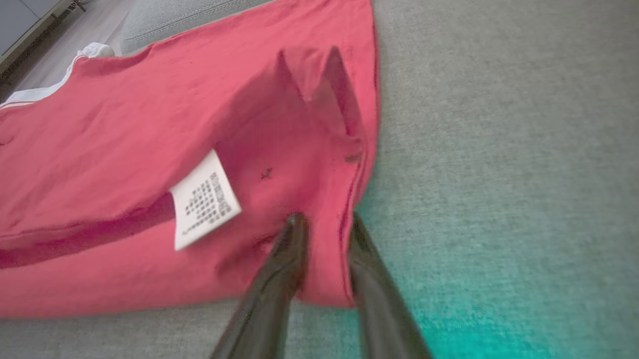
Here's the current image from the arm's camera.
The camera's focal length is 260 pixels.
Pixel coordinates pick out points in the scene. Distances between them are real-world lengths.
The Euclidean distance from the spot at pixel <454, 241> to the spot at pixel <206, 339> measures ten centimetres.
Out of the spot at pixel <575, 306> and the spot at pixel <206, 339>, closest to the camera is the spot at pixel <575, 306>.
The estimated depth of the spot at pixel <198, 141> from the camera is ten centimetres.
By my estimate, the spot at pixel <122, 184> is thirteen centimetres from the camera.
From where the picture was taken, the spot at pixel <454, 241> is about nine centimetres away.
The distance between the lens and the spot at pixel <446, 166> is ten centimetres.
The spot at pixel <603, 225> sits eight centimetres from the camera.
